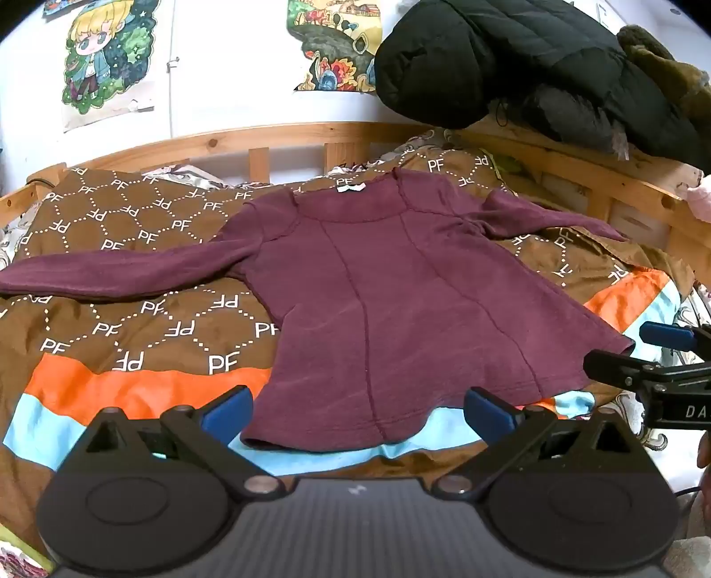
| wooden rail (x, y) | [266, 138] |
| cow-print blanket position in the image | Not in this picture. |
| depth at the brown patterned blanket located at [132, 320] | 31.9 cm. |
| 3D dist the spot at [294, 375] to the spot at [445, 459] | 13.2 cm. |
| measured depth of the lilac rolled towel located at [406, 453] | No lilac rolled towel in view. |
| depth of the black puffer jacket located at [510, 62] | 43.6 cm. |
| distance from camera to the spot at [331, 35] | 62.4 cm. |
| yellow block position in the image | Can't see any yellow block. |
